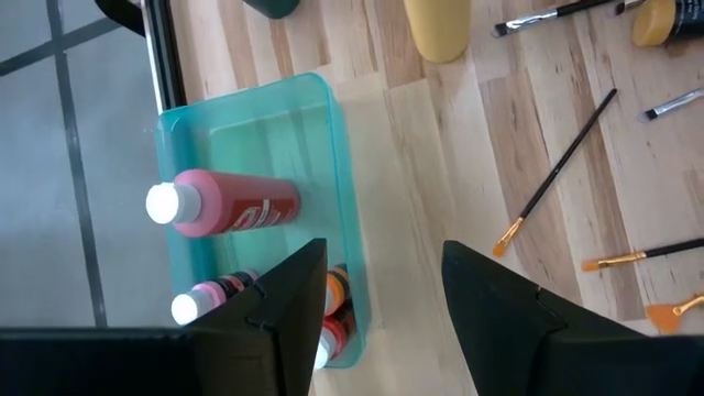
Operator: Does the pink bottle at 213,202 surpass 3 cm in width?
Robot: yes
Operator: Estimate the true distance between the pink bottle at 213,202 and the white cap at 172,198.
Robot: roughly 2.9 cm
